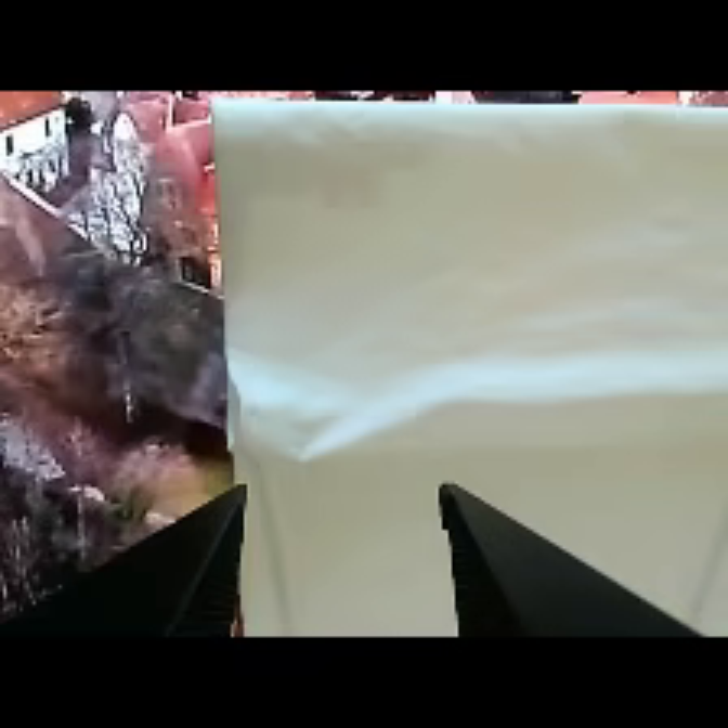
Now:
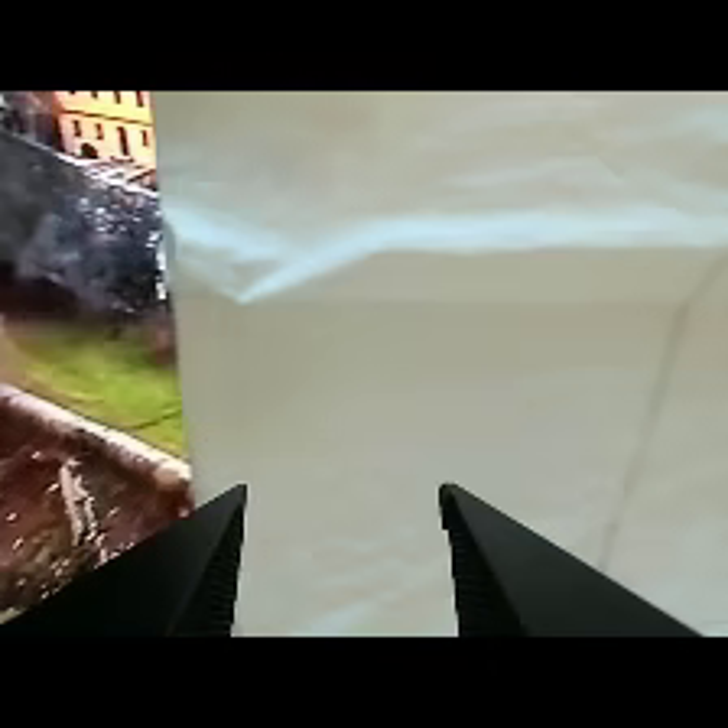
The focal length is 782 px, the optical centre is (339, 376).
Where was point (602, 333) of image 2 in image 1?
[680, 478]
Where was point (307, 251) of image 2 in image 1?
[369, 405]
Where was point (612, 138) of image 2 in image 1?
[690, 274]
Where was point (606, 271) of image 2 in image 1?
[684, 414]
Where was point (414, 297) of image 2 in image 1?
[480, 447]
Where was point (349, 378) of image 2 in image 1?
[413, 532]
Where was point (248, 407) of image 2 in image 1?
[310, 564]
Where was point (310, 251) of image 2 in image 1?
[372, 405]
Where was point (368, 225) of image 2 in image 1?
[433, 376]
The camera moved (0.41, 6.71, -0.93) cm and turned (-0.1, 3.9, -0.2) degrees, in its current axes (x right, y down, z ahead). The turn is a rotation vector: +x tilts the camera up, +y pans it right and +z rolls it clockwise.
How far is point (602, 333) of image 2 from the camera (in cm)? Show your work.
Same point in image 1: (680, 478)
Lens distortion: small
With the camera's turn undone = (680, 478) rotated by (0.1, -3.9, 0.2) degrees = (618, 475)
Disparity in y = 475 - 333 = 142 px
Pixels from centre = 475 - 376 = 99 px
Depth = (focal length * move down - pixels from centre * move ahead) / disparity = (782 * 6.71 - 99 * (-0.93)) / 142 = (5247.22 - (-92.07)) / 142 = 5339.29 / 142 = 37.6 cm
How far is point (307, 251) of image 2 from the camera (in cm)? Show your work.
Same point in image 1: (369, 405)
Lens distortion: small
With the camera's turn undone = (369, 405) rotated by (0.1, -3.9, 0.2) degrees = (316, 404)
Disparity in y = 404 - 251 = 153 px
Pixels from centre = 404 - 376 = 28 px
Depth = (focal length * move down - pixels from centre * move ahead) / disparity = (782 * 6.71 - 28 * (-0.93)) / 153 = (5247.22 - (-26.04)) / 153 = 5273.26 / 153 = 34.5 cm
